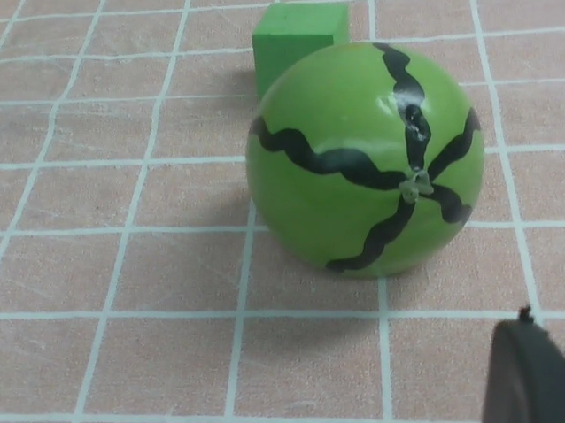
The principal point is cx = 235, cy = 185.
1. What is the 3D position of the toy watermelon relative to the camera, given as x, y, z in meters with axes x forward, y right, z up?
0.235, 0.038, 0.016
